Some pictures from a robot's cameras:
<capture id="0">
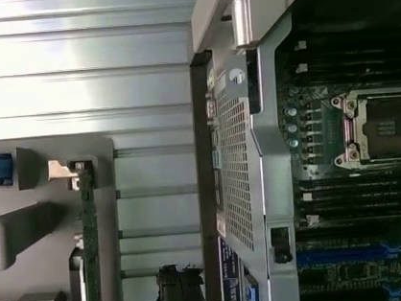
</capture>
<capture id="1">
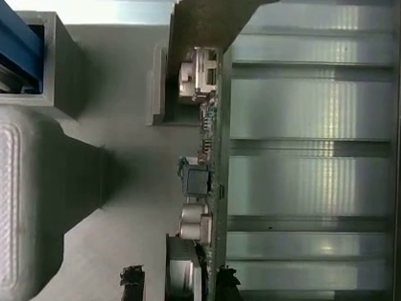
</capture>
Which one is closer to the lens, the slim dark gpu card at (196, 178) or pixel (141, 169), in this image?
The slim dark gpu card at (196, 178)
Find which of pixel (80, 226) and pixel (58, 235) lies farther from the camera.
Pixel (80, 226)
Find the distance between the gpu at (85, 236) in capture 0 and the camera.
0.280 m
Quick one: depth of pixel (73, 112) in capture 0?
0.358 m
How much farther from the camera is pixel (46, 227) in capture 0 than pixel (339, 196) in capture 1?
0.122 m
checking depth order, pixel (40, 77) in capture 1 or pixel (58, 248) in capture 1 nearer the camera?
Pixel (58, 248) in capture 1
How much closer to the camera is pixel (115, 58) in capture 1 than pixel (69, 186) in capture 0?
0.119 m
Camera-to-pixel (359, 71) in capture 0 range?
0.372 m
